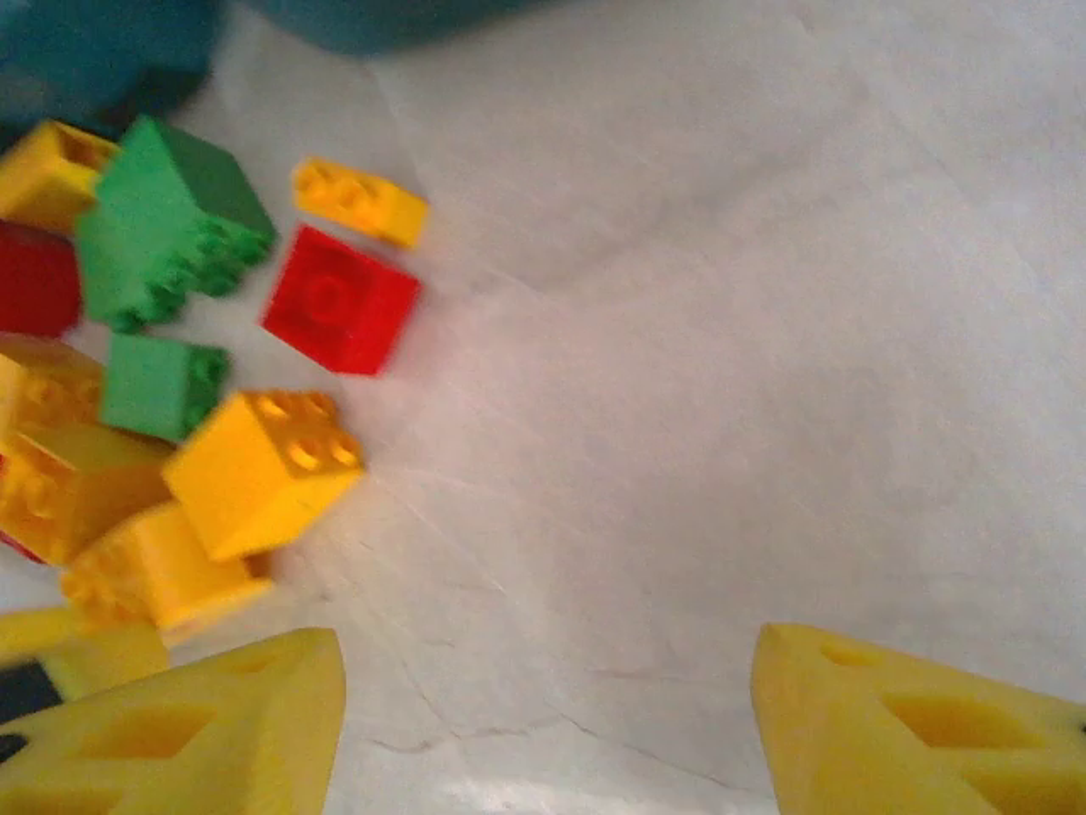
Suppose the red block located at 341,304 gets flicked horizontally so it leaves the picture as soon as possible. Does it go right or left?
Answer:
left
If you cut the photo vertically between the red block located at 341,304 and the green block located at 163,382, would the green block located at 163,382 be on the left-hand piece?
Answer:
yes
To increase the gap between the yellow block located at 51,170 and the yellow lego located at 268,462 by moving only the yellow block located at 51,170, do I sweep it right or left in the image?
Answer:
left
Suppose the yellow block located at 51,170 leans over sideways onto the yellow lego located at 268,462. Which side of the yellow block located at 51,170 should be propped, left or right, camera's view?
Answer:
right
